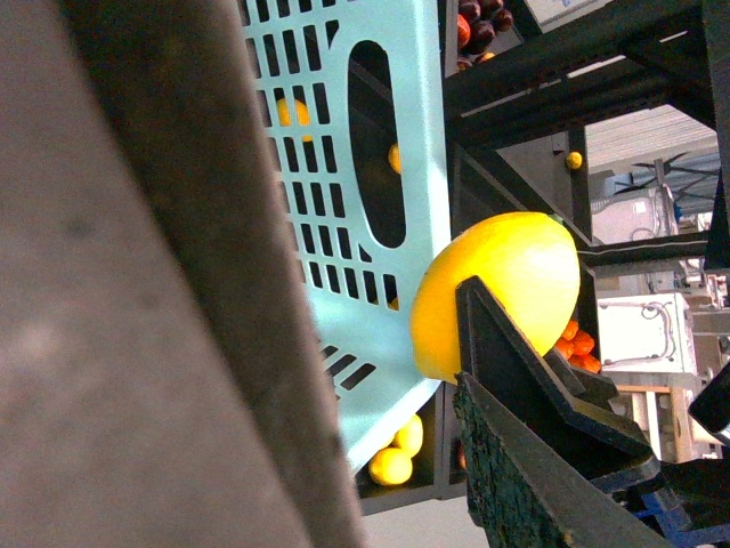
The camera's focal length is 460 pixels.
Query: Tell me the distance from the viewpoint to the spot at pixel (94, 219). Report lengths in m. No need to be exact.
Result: 0.12 m
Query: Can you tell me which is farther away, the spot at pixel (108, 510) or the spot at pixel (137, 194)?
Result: the spot at pixel (137, 194)
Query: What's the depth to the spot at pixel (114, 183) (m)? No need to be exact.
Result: 0.12 m
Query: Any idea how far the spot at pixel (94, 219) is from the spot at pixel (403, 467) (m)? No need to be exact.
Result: 0.76 m
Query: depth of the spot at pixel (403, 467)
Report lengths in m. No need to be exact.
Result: 0.78 m
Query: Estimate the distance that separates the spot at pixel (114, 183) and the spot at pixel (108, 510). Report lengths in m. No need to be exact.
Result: 0.08 m
